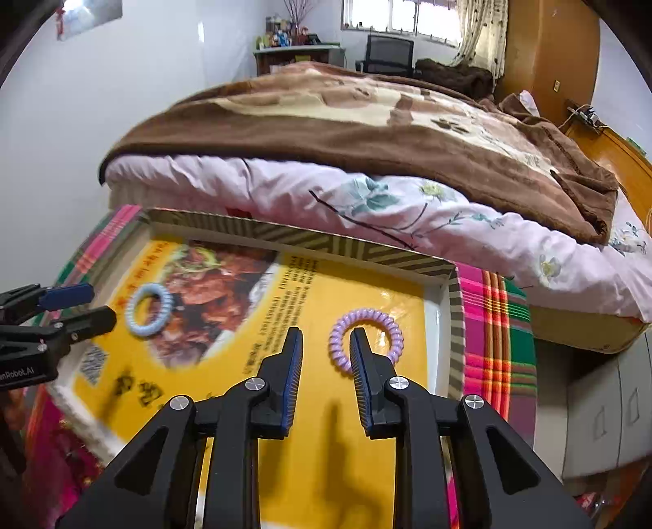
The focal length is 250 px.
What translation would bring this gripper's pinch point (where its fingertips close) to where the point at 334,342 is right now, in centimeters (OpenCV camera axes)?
(0.6, 1.1, 4.1)

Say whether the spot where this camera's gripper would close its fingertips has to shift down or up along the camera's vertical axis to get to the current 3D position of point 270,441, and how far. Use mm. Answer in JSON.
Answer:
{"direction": "down", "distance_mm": 72}

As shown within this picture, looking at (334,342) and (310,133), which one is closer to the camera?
(334,342)

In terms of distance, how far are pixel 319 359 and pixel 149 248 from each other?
229 millimetres

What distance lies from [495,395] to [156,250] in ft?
1.170

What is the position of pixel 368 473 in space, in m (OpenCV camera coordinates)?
(0.029, 0.127, 0.120)

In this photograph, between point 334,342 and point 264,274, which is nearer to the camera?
point 334,342

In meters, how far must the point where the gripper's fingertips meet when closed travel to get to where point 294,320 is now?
0.062

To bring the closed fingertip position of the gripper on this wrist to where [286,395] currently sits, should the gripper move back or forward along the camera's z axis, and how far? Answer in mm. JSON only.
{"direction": "back", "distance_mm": 53}

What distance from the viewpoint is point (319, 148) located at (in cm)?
45.7

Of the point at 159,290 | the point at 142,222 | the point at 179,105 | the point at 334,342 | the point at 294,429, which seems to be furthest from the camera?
the point at 179,105

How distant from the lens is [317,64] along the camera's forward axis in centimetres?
120.8

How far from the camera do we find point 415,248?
1.233 feet

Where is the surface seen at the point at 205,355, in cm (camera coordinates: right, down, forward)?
(-8.8, 6.1, 16.6)

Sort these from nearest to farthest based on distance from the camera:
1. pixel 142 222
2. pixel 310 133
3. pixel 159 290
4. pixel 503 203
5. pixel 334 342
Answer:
pixel 334 342
pixel 159 290
pixel 142 222
pixel 503 203
pixel 310 133

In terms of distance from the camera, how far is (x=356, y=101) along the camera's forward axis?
2.257 feet

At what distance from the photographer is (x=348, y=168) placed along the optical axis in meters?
0.428

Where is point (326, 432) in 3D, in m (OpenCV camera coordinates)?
(0.002, 0.102, 0.138)

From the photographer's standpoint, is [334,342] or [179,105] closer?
[334,342]

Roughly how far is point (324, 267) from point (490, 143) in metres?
0.806

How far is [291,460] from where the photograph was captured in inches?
4.94

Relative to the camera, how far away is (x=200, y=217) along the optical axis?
0.733 ft

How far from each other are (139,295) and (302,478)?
20.6 cm

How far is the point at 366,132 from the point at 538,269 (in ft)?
1.571

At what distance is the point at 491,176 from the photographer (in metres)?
0.475

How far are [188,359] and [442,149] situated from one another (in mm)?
651

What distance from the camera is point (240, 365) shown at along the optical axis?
0.536 ft
